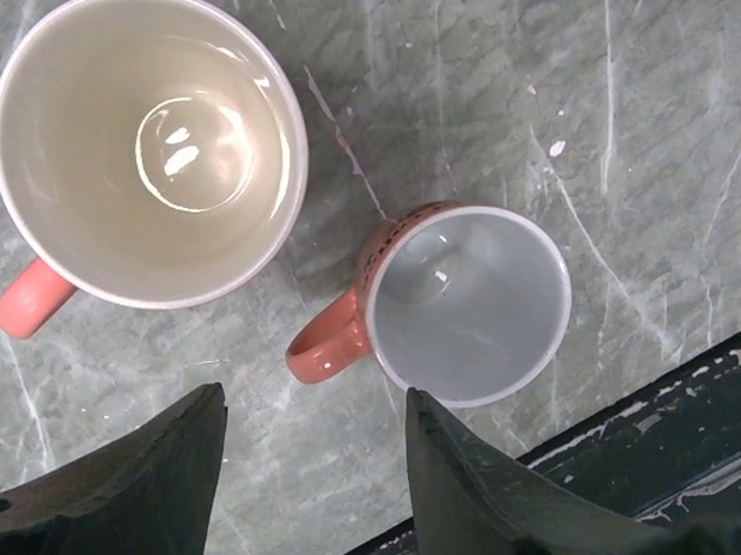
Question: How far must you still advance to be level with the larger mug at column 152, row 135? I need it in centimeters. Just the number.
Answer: 13.7

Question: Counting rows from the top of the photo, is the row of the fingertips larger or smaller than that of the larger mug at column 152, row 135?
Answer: larger

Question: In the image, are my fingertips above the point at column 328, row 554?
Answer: yes

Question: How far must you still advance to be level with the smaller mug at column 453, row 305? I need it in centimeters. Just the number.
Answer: 10.1

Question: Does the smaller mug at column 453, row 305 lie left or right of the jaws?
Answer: right

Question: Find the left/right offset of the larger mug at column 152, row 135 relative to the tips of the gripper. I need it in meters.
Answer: left by 0.072

